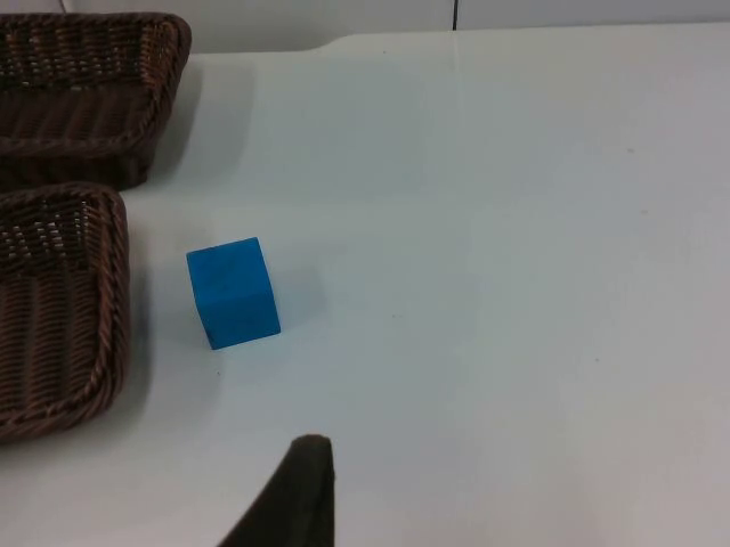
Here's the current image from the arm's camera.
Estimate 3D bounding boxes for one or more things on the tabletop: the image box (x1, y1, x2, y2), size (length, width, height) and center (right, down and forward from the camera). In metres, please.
blue cube: [187, 238, 281, 350], [0.049, 0.048, 0.049], [-0.088, 0.016, 0.471] m

